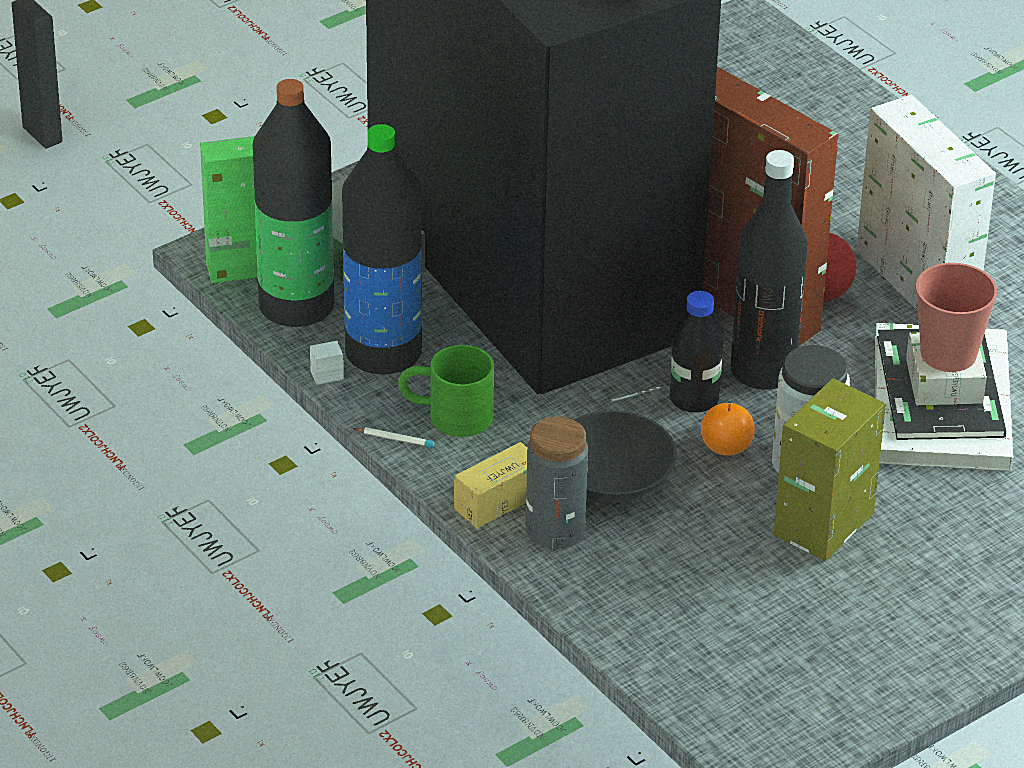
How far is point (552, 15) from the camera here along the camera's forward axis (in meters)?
3.895

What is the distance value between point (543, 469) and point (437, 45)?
52.1cm

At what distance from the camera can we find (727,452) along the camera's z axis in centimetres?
407.1

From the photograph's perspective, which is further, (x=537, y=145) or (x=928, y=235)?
(x=928, y=235)

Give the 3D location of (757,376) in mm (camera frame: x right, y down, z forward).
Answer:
(278, -9, 4169)

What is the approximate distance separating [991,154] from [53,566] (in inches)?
66.84

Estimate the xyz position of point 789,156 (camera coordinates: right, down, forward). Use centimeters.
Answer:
(30.3, -24.8, 401.4)

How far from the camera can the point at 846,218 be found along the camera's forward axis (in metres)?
4.420

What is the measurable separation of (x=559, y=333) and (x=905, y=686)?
59.4 cm

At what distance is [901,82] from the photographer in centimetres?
597.9

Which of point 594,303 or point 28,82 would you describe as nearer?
point 594,303

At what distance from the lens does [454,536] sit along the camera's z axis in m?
3.994

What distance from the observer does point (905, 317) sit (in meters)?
4.281

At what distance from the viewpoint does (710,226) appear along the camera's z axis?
4225 mm

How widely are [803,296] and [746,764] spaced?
0.669 metres

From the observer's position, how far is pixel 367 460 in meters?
4.099

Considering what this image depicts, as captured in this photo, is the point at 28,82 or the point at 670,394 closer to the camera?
the point at 670,394
